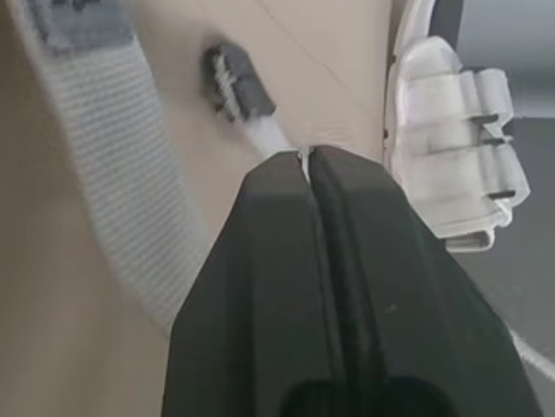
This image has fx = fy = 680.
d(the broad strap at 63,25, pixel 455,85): 32.2 cm.
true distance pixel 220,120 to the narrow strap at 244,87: 1.9 cm.
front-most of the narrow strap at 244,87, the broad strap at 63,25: The broad strap.
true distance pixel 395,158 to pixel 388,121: 2.2 cm.
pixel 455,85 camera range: 38.2 cm.
